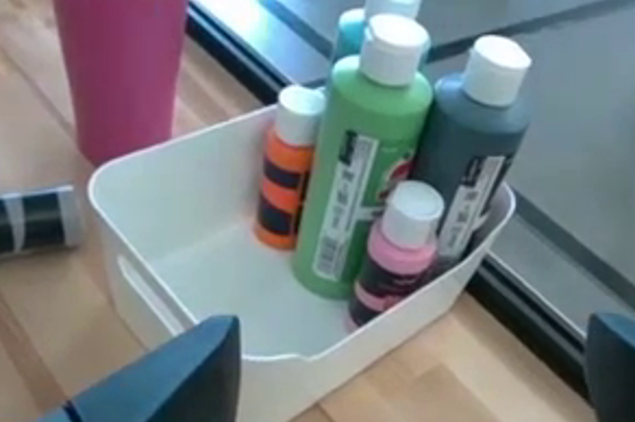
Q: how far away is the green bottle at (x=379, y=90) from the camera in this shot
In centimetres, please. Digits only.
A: 32.4
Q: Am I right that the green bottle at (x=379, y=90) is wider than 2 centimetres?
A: Yes.
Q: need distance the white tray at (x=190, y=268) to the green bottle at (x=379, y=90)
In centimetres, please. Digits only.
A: 16.0
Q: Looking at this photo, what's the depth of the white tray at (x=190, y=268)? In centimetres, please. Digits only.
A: 40.7
